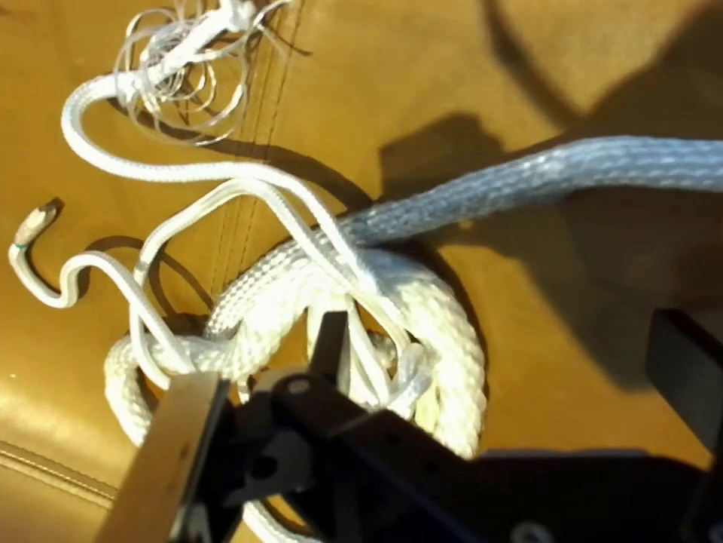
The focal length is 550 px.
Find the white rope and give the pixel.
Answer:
(453, 340)

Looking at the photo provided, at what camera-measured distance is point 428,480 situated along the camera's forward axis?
8.2cm

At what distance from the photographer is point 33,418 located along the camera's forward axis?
351 mm

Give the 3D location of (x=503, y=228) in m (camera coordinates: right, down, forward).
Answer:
(0.049, -0.015, 0.186)

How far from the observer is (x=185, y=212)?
9.05 inches

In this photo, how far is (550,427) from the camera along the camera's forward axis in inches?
8.60

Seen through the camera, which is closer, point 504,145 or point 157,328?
point 504,145

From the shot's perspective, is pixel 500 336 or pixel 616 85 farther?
pixel 500 336

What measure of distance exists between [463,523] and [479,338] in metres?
0.142

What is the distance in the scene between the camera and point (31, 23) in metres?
0.218

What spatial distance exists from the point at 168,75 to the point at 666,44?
166 mm

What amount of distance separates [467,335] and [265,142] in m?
0.104

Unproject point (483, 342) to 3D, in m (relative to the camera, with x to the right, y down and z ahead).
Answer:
(0.047, 0.027, 0.211)

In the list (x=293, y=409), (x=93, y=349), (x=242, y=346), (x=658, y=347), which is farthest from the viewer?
(x=93, y=349)

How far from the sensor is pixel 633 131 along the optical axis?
163mm

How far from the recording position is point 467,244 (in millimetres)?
194

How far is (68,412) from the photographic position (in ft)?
1.113

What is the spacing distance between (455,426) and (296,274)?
82 mm
